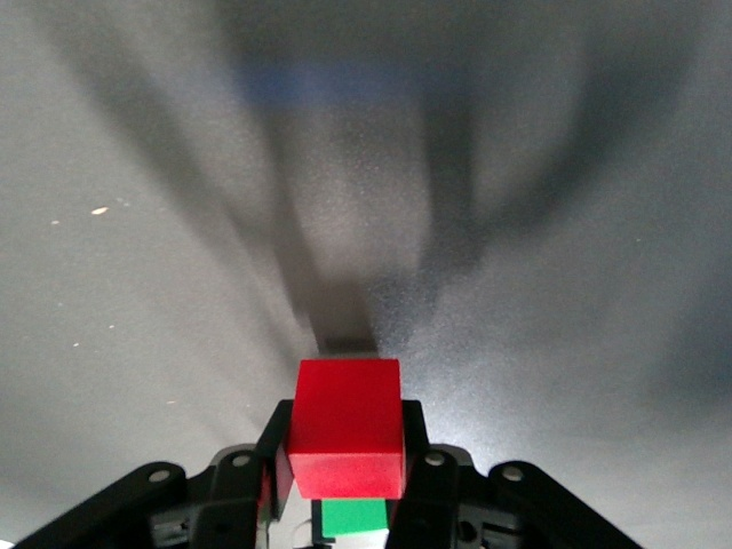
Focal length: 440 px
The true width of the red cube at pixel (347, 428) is 0.033 m.
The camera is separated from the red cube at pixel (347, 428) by 0.131 m.
